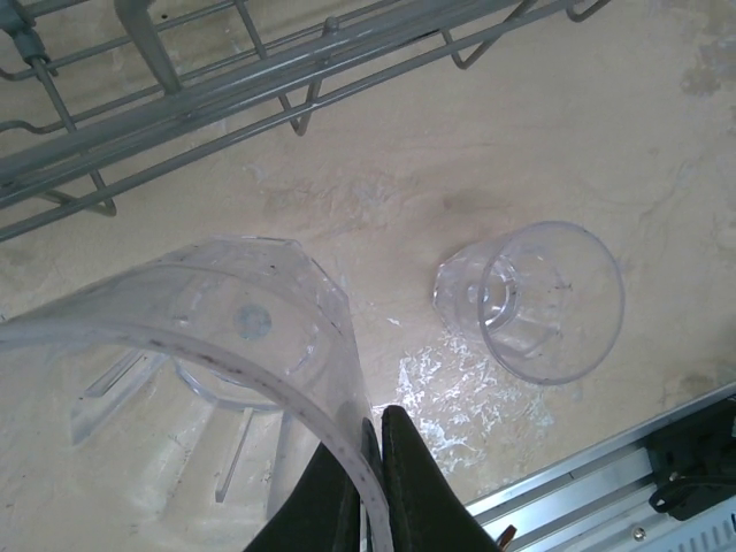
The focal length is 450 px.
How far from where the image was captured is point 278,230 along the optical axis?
28.6 cm

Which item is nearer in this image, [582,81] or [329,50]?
[329,50]

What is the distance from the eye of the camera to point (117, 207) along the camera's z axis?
267 millimetres

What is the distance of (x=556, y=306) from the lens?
0.968ft

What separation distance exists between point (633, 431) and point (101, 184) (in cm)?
40.9

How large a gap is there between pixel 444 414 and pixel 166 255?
0.210 meters

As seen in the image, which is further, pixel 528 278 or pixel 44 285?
pixel 528 278

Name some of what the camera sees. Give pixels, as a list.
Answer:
- clear cup (213,346)

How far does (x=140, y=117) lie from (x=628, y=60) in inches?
14.11

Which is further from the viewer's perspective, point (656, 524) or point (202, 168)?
point (656, 524)

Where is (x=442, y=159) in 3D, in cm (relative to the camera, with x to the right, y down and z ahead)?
(5.4, -7.8, 30.8)

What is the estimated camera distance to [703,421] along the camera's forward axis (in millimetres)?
347

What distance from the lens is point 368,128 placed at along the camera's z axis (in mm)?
297

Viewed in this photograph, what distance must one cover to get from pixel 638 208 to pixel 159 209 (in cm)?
34.3

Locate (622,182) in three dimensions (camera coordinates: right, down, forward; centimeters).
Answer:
(19.7, -6.9, 33.7)

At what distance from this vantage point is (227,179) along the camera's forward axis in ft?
0.917

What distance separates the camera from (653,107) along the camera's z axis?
1.122 feet

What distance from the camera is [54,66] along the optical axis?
9.57 inches
